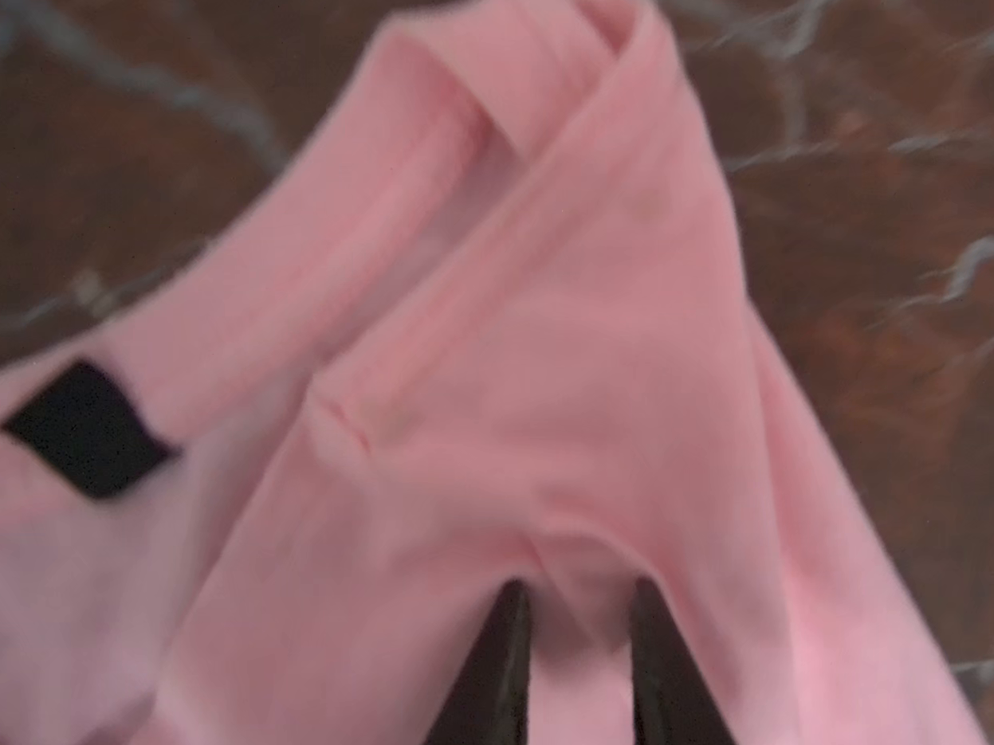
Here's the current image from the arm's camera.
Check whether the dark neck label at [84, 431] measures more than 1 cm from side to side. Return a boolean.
true

